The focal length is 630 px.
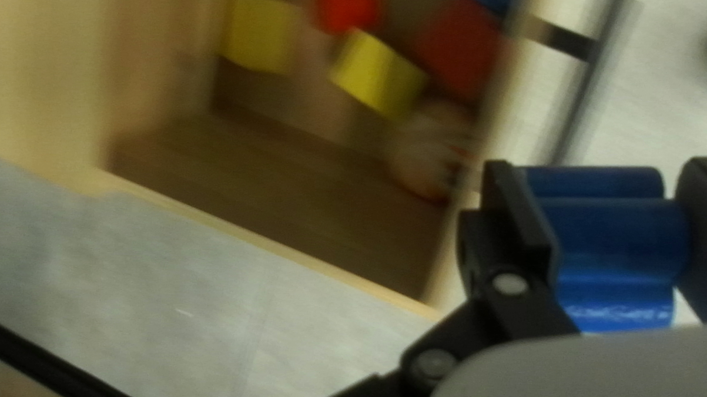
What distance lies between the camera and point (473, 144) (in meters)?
0.345

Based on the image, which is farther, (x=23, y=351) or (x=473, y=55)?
(x=23, y=351)

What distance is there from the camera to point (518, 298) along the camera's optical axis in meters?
0.110

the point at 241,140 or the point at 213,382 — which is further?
the point at 213,382

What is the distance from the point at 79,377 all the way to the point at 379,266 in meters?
0.407

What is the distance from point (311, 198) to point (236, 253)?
16.8 centimetres

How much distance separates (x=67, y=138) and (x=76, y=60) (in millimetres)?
37

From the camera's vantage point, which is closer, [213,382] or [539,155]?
[539,155]

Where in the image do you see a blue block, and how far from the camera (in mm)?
[613,242], 145 mm

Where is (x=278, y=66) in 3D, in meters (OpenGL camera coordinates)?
(-0.046, 0.082, -0.395)

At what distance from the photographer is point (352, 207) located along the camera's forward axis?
12.80 inches

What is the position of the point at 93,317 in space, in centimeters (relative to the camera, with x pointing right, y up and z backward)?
(-21.9, -10.0, -54.3)

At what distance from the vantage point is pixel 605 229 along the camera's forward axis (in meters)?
0.145

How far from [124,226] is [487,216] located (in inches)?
16.18

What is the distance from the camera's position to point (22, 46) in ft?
0.900

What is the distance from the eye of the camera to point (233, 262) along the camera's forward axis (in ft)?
1.556

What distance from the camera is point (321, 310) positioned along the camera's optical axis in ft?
1.517

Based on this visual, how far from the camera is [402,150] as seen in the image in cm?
36.2
